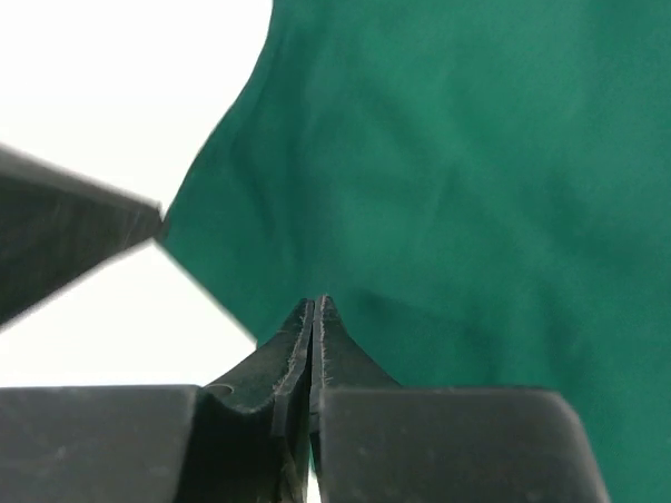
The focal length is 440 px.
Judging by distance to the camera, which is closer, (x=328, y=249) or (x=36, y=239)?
(x=36, y=239)

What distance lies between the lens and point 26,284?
0.14 m

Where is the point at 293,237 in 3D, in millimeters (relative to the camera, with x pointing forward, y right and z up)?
(212, -20, 7)

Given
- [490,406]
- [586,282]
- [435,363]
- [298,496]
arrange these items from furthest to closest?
[435,363], [586,282], [298,496], [490,406]

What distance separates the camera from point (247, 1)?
0.746ft

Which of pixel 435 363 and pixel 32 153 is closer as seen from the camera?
pixel 435 363

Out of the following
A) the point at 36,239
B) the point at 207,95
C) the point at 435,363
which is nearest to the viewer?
the point at 36,239

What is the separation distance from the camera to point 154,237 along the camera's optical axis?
0.553 feet

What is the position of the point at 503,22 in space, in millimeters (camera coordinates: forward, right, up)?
(153, 59, 80)

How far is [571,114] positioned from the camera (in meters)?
0.15

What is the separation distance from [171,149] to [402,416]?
252 millimetres

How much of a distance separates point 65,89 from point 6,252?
178 millimetres

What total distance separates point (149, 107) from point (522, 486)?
0.27 metres

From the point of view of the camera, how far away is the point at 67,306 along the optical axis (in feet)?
0.95

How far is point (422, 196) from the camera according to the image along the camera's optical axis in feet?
0.57

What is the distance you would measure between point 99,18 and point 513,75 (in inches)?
9.14

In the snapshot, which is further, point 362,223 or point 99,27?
point 99,27

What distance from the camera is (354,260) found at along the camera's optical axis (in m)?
0.19

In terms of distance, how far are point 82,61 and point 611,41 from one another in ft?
0.89

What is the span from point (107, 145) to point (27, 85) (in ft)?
0.22

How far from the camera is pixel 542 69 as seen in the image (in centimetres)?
15.3

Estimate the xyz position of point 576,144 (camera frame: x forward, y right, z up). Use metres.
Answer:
(0.154, 0.085, 0.038)

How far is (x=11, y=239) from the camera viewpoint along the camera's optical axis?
12.9 cm
